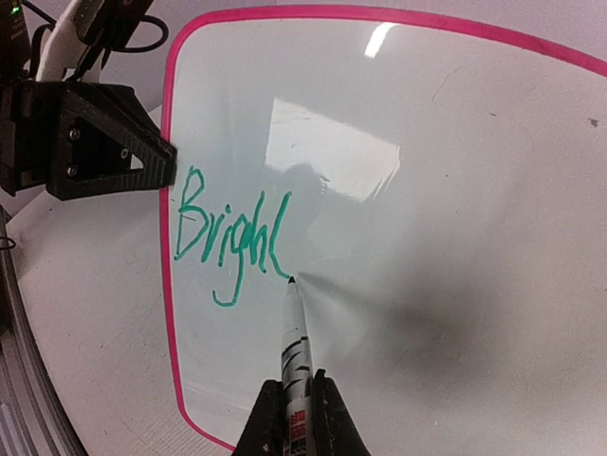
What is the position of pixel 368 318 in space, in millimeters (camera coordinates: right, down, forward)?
(31, 39, 135)

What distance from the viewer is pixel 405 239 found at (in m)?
0.120

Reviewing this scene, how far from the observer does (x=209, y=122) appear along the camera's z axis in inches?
5.41

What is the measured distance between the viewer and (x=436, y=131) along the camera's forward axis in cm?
10.4

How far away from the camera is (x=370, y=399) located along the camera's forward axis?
0.148 meters

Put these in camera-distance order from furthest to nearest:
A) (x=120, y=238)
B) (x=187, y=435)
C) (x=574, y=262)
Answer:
1. (x=120, y=238)
2. (x=187, y=435)
3. (x=574, y=262)

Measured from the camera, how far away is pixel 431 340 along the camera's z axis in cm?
12.6

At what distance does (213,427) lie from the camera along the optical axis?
0.686ft

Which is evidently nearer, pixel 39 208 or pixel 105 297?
pixel 105 297

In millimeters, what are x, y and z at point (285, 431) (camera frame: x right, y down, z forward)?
(-3, 52, 73)

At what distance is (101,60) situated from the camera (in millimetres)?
165

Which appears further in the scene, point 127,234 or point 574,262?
point 127,234

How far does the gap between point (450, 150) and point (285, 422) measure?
0.101 metres

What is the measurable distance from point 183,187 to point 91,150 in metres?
0.066

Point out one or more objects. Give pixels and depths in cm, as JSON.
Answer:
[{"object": "marker", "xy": [295, 343], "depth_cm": 10.4}]

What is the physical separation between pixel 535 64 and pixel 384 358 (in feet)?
0.445

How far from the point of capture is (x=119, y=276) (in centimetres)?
34.9

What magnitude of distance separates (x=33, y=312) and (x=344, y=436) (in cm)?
45.1
